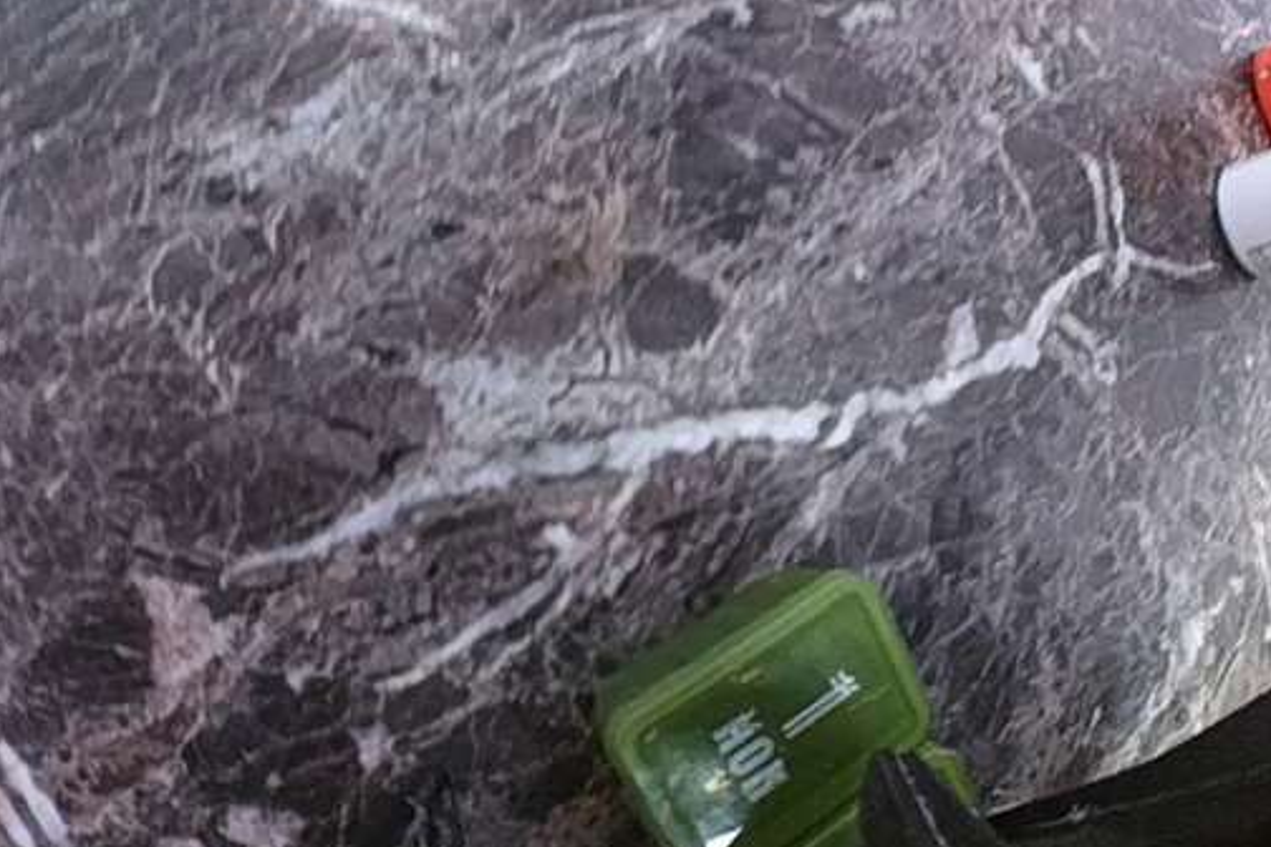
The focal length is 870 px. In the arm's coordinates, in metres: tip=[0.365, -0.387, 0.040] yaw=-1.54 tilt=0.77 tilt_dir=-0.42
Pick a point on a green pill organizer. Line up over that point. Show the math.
Green pill organizer: at (742, 732)
Going straight down, the gripper lands at: (672, 802)
Error right in the picture ≈ 0.008 m
Error up in the picture ≈ 0.008 m
Picture right, in the arm's axes = (cos(yaw), sin(yaw)) = (cos(-1.54), sin(-1.54)) = (0.031, -1.000)
Picture up, in the arm's axes = (-sin(yaw), cos(yaw)) = (1.000, 0.031)
Move = error right × picture right + error up × picture up = 0.008 × (0.031, -1.000) + 0.008 × (1.000, 0.031) = (0.008, -0.008) m
Goal = tip + move = (0.365, -0.387) + (0.008, -0.008) = (0.373, -0.395) m
Distance to move = √(0.008² + (-0.008)²) = 0.011 m
Lined up to begin with (within 0.02 m)? 0.011 < 0.02, so yes
